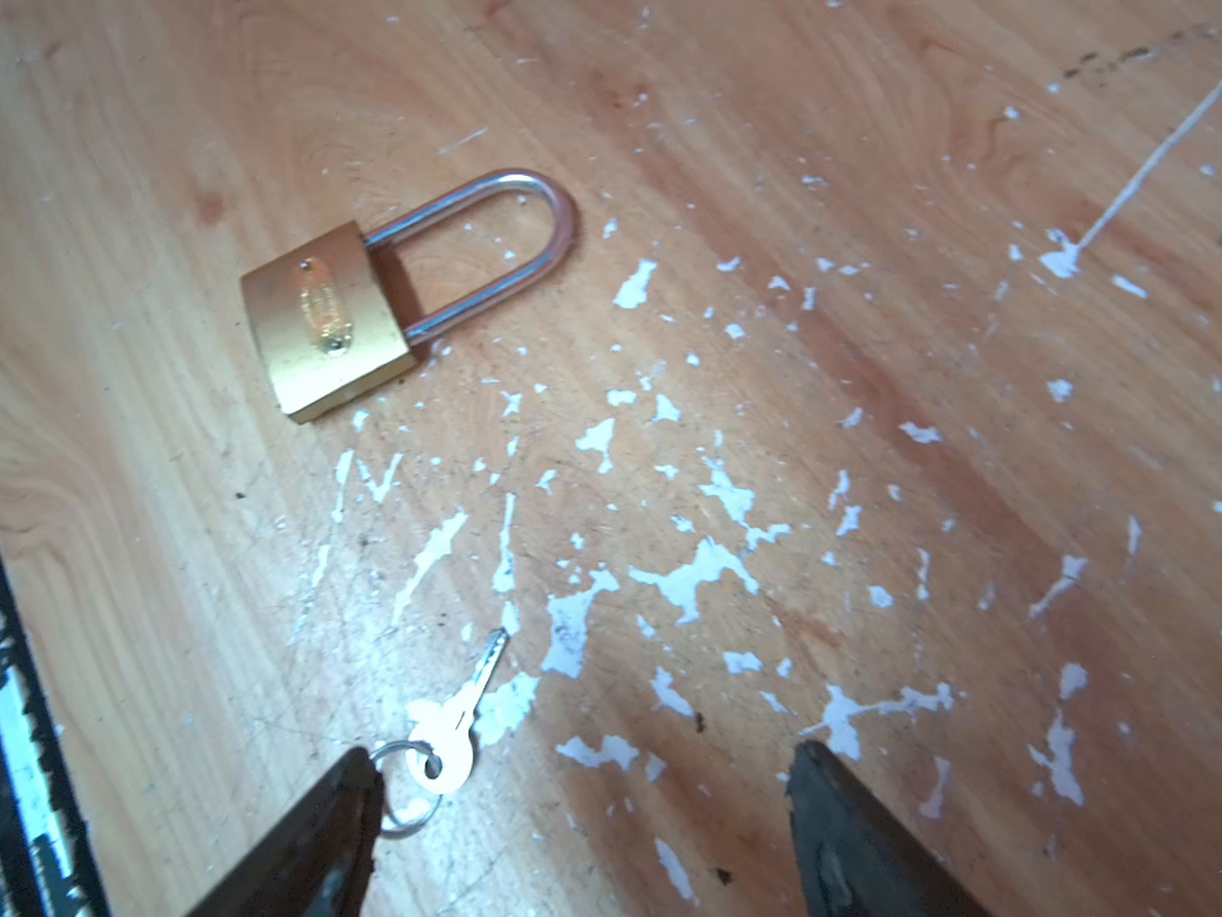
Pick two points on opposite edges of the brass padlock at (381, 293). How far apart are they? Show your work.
True span ≈ 11.8 cm
Edge pixels: (260, 356), (570, 198)
Apparent span = √((570 - 260)² + (356 - 198)²) = 348 px
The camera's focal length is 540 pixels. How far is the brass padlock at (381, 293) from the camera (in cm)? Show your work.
Depth = focal length · true span / apparent span = 540 · 11.8 / 348 = 18.3 cm
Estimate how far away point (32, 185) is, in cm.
22.9
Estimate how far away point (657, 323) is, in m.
0.186
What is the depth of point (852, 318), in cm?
18.0
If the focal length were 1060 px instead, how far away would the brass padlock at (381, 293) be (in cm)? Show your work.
Depth = focal length · true span / apparent span = 1060 · 11.8 / 348 = 35.9 cm
